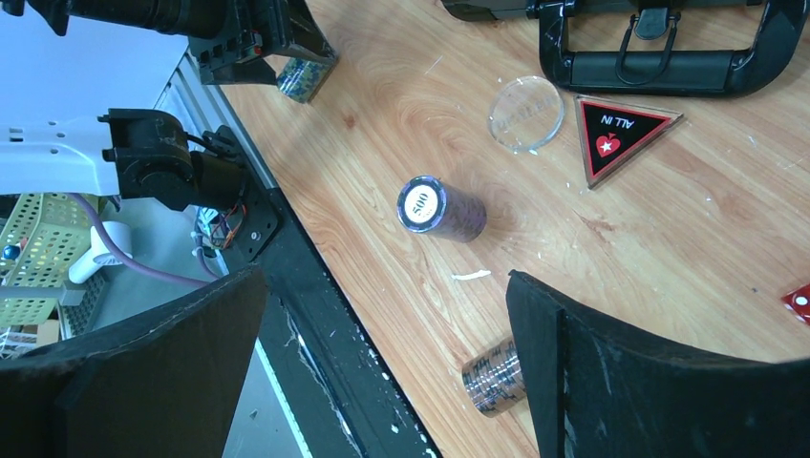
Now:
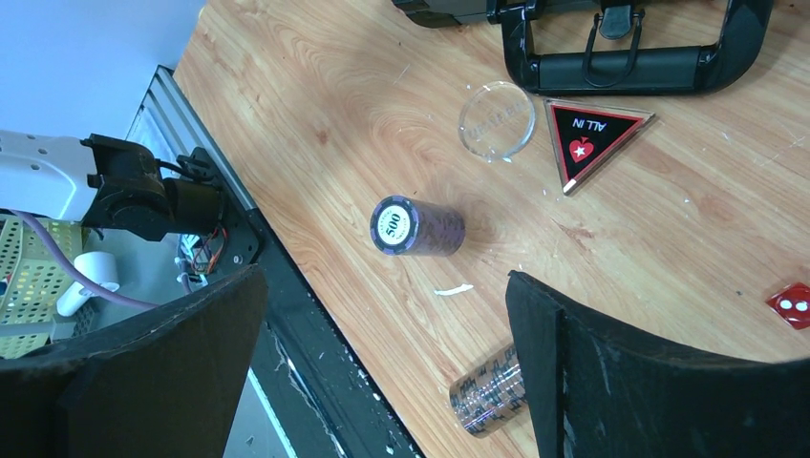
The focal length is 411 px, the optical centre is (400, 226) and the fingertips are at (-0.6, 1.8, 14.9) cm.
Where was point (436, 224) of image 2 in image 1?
[461, 207]
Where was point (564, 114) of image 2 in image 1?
[593, 111]
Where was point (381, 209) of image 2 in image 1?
[409, 188]
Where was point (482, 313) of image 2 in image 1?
[498, 298]
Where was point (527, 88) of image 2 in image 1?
[559, 83]
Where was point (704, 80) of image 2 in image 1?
[734, 84]
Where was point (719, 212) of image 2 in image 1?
[740, 211]
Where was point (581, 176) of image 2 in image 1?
[605, 170]
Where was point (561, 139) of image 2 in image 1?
[588, 135]
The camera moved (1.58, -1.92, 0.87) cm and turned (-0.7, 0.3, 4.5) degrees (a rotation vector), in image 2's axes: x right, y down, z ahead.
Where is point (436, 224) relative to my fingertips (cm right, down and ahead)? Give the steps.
Match in image 1: (461, 207)
Lens distortion: small
With the camera's turn undone = (461, 207) rotated by (0.7, -0.3, -4.5) degrees = (457, 197)
Parallax in y = 197 − 224 = -27 px
Pixels from centre = 197 − 226 = -29 px
Depth = (focal length × move down − pixels from centre × move ahead) / parallax = (411 × (-1.92) − (-29) × 0.87) / (-27) = (-789.12 − (-25.23)) / (-27) = -763.89 / (-27) = 28.3 cm
Right of the camera = (x − centre x) × depth / focal length = (436 − 400) × 28.3 / 411 = 2.5 cm
Down from the camera = (y − centre y) × depth / focal length = (224 − 226) × 28.3 / 411 = -0.1 cm
From the fingertips = (right, down, depth) − fingertips = (2.5, -0.1, 28.3) − (-0.6, 1.8, 14.9) = (3.1, -1.9, 13.4) cm
Would closing now pinch that exact spot? no
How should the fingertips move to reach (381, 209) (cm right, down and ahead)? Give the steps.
Match in image 1: (409, 188)
Lens distortion: small
With the camera's turn undone = (409, 188) rotated by (0.7, -0.3, -4.5) degrees = (404, 182)
Parallax in y = 182 − 209 = -27 px
Pixels from centre = 182 − 226 = -44 px
Depth = (focal length × move down − pixels from centre × move ahead) / parallax = (411 × (-1.92) − (-44) × 0.87) / (-27) = (-789.12 − (-38.28)) / (-27) = -750.84 / (-27) = 27.8 cm
Right of the camera = (x − centre x) × depth / focal length = (381 − 400) × 27.8 / 411 = -1.3 cm
Down from the camera = (y − centre y) × depth / focal length = (209 − 226) × 27.8 / 411 = -1.1 cm
From the fingertips = (right, down, depth) − fingertips = (-1.3, -1.1, 27.8) − (-0.6, 1.8, 14.9) = (-0.7, -2.9, 12.9) cm
Would closing now pinch that exact spot? no
